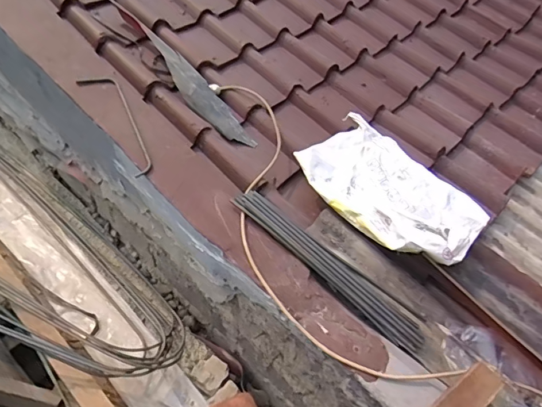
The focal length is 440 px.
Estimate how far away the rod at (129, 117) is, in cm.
112.3
